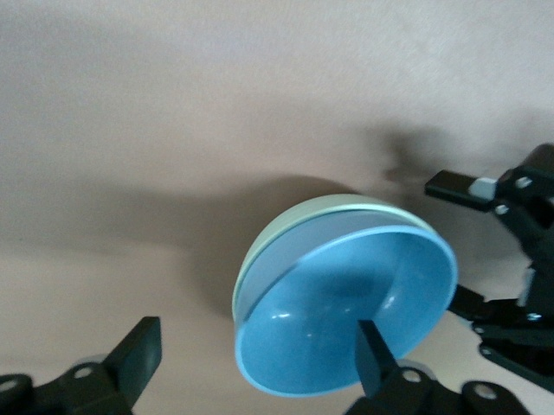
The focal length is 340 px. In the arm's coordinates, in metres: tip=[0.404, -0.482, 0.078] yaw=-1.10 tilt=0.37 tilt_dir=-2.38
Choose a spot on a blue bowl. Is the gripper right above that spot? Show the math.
Blue bowl: at (343, 268)
Going straight down, the gripper lands at: (251, 247)
Offset right in the image: about 0.063 m
Offset up in the image: about -0.011 m
Image right, in the arm's axes = (cos(yaw), sin(yaw)) = (cos(-1.10), sin(-1.10)) = (0.454, -0.891)
Image up, in the arm's axes = (-sin(yaw), cos(yaw)) = (0.891, 0.454)
Move = offset right * image right + offset up * image up = 0.063 * (0.454, -0.891) + (-0.011) * (0.891, 0.454) = (0.019, -0.061) m
Target = tip + move = (0.404, -0.482) + (0.019, -0.061) = (0.423, -0.543) m
Length of the move = sqrt(0.019^2 + (-0.061)^2) = 0.064 m
Lined up (within 0.02 m)? 0.064 >= 0.02, so no
